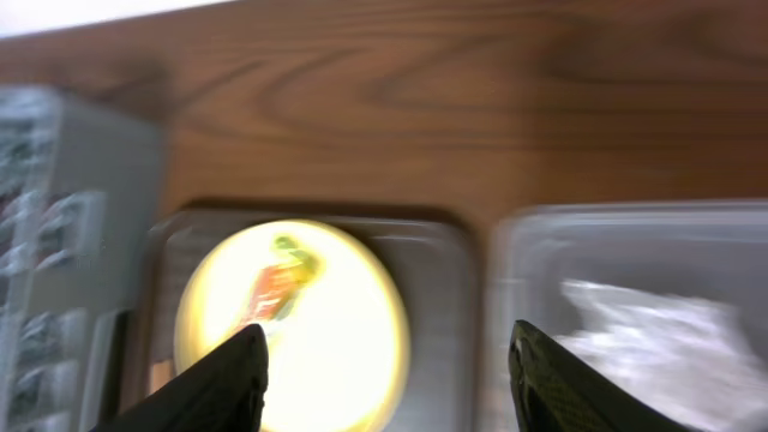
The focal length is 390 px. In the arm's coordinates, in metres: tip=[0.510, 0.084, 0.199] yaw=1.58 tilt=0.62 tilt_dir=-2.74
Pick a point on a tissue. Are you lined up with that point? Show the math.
Tissue: at (654, 324)
Going straight down, the gripper lands at: (453, 297)
Offset right in the picture ≈ 0.118 m
Offset up in the picture ≈ -0.010 m
Picture right, in the arm's axes = (cos(yaw), sin(yaw)) = (cos(1.58), sin(1.58)) = (-0.009, 1.000)
Picture up, in the arm's axes = (-sin(yaw), cos(yaw)) = (-1.000, -0.009)
Move = offset right × picture right + offset up × picture up = 0.118 × (-0.009, 1.000) + (-0.010) × (-1.000, -0.009) = (0.009, 0.118) m
New position = tip + move = (0.510, 0.084) + (0.009, 0.118) = (0.519, 0.202) m
Distance to move = √(0.009² + 0.118²) = 0.118 m
Lined up (within 0.02 m)? 0.118 ≥ 0.02, so no
